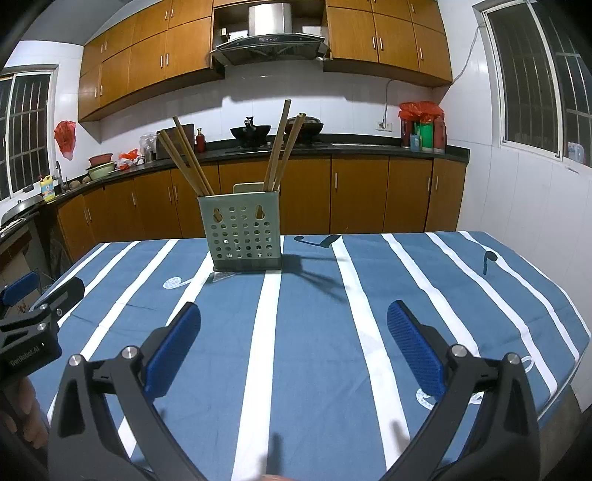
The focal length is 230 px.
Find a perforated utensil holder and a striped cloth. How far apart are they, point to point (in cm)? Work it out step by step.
Perforated utensil holder: pixel (243, 241), depth ≈ 38.2 cm
Striped cloth: pixel (295, 381), depth ≈ 20.8 cm
Difference across the image ≈ 17.2 cm
Depth difference = 38.2 - 20.8 = 17.4 cm
Total distance = sqrt(difference across the image^2 + depth difference^2) = sqrt(17.2^2 + 17.4^2) = 24.5 cm
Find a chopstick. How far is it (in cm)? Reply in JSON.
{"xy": [272, 166], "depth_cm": 31.3}
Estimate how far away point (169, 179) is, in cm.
145.3
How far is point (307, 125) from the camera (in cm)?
148.8
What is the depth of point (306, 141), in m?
1.619
